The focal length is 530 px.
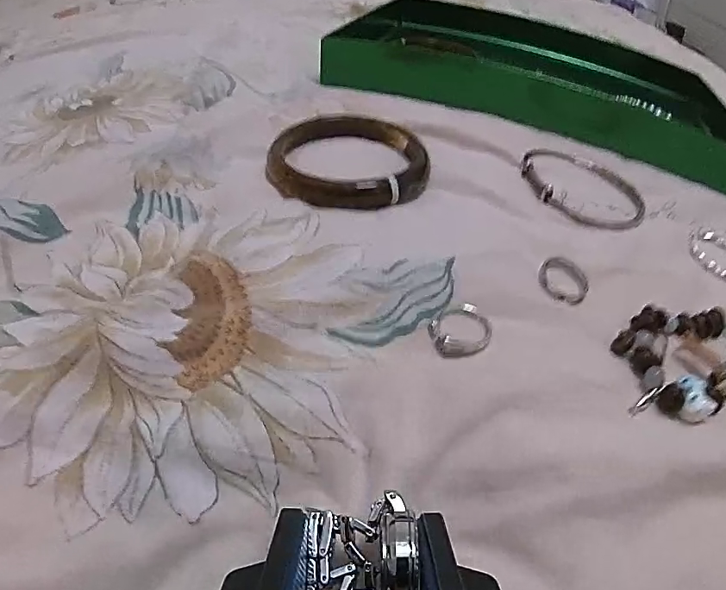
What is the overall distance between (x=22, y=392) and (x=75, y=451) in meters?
0.030

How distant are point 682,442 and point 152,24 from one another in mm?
571

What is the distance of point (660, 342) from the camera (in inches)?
6.96

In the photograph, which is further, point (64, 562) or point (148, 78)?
point (148, 78)

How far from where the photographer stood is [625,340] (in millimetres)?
172

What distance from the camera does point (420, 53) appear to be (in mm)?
307

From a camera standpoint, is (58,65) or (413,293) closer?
(413,293)

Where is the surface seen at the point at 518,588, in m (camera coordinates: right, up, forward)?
(0.039, -0.070, 0.111)

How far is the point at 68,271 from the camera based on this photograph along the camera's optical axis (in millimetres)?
178

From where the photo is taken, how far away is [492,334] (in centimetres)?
17.2

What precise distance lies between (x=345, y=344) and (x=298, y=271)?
3.7 cm

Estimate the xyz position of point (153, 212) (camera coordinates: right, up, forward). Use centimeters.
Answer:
(-8.7, 3.7, 20.9)

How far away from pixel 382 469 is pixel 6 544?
104 mm

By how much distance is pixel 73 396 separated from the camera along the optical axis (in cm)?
13.8

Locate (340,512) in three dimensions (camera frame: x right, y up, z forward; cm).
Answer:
(-0.6, -5.3, 12.3)

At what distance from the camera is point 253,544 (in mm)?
115

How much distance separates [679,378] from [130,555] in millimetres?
183

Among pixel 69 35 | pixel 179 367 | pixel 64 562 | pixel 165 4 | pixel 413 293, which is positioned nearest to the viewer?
pixel 64 562

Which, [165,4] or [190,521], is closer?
[190,521]

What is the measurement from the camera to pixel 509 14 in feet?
1.491

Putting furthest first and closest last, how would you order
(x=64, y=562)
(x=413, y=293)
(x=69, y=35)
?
(x=69, y=35)
(x=413, y=293)
(x=64, y=562)

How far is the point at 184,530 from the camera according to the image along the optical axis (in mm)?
115

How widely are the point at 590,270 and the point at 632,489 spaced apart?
0.327ft
